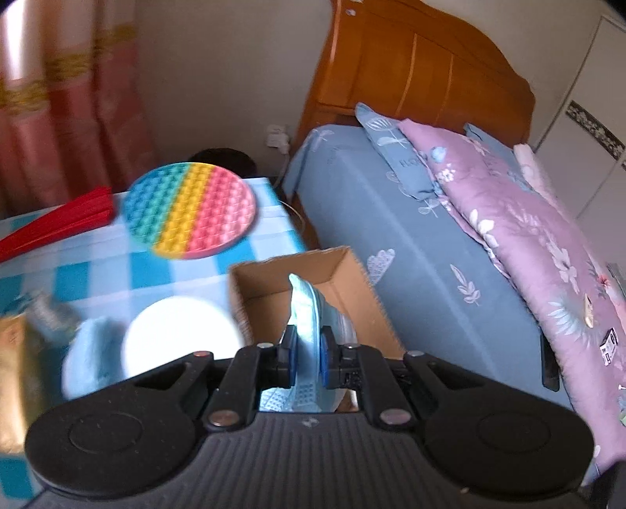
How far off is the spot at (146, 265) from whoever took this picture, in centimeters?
roughly 31.8 centimeters
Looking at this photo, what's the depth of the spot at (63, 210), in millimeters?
roughly 297 millimeters
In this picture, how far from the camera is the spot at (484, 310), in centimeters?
roughly 59.9 centimeters
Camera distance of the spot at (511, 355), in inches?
roughly 20.8 inches
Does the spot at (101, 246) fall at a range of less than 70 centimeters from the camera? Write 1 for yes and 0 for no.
1
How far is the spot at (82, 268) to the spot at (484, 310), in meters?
roughly 0.773 meters
